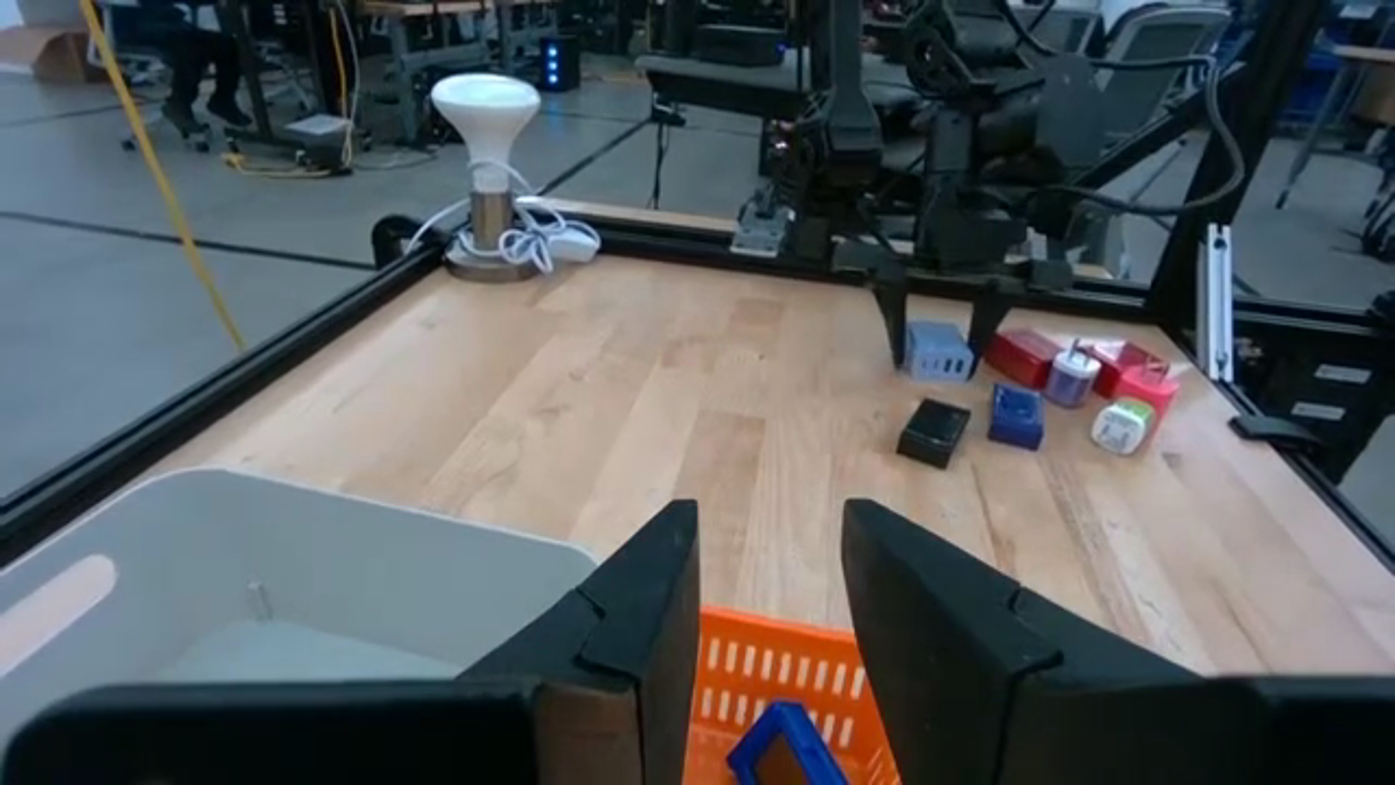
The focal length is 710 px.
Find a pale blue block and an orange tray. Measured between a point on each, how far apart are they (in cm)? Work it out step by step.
Pale blue block: at (938, 349), depth ≈ 56.2 cm
Orange tray: at (768, 661), depth ≈ 27.3 cm
Difference in the image plane ≈ 21.5 cm
Depth difference = 56.2 - 27.3 = 28.9 cm
Total distance = sqrt(difference in the image plane^2 + depth difference^2) = sqrt(21.5^2 + 28.9^2) = 36.0 cm
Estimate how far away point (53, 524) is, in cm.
36.1
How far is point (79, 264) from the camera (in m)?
2.637
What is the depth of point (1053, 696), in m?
0.053
